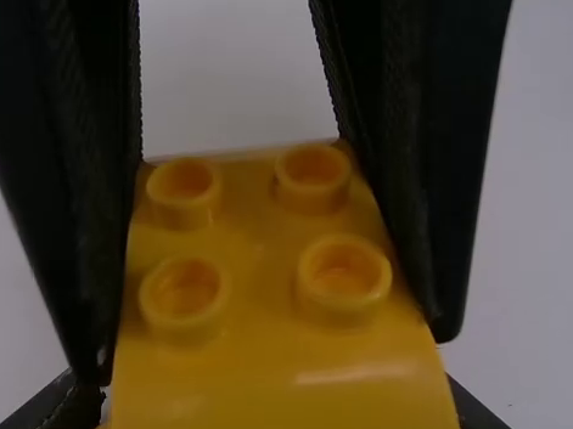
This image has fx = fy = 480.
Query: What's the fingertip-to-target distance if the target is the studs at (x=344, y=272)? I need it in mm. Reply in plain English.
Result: The studs at (x=344, y=272) is located 49 mm from the end effector's fingertips.
